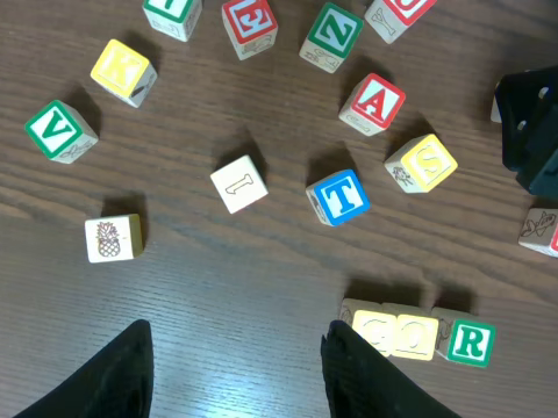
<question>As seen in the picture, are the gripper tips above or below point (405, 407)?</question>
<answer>above</answer>
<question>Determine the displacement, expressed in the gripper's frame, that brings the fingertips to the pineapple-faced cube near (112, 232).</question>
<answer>left 8.2cm, down 5.4cm, forward 15.1cm</answer>
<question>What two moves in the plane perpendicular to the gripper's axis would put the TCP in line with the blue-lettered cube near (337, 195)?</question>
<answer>right 7.0cm, down 3.2cm</answer>
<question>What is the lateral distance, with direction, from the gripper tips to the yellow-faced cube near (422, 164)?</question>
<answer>right 12.8cm</answer>
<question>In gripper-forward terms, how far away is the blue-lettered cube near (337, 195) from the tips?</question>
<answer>about 16.4cm</answer>
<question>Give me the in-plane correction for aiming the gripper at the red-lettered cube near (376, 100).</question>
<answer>right 9.6cm, up 2.6cm</answer>
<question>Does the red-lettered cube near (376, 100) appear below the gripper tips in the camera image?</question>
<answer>no</answer>
